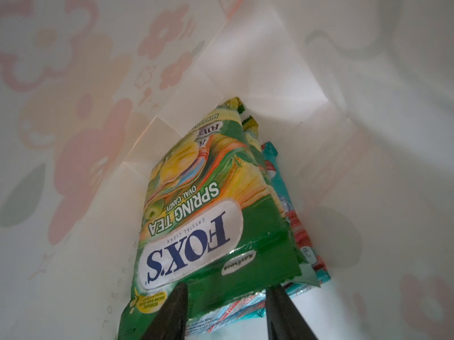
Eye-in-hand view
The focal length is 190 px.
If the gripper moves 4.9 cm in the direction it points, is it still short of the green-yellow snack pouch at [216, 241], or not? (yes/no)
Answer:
no
